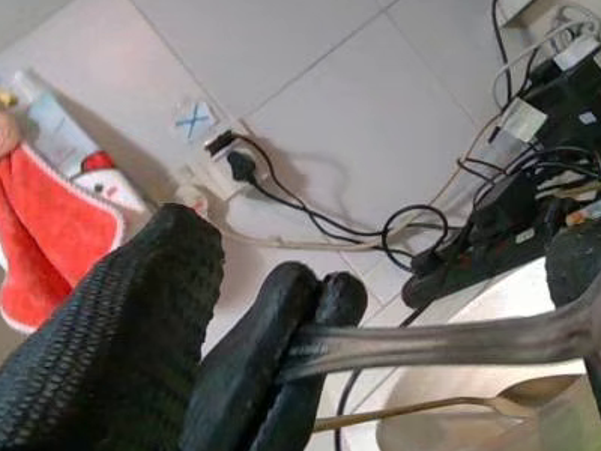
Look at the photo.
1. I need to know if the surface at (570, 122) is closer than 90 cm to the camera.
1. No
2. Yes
2
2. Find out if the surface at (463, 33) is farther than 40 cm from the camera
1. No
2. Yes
2
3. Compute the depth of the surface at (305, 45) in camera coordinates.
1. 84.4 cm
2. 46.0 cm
1
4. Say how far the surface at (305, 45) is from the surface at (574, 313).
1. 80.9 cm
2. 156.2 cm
1
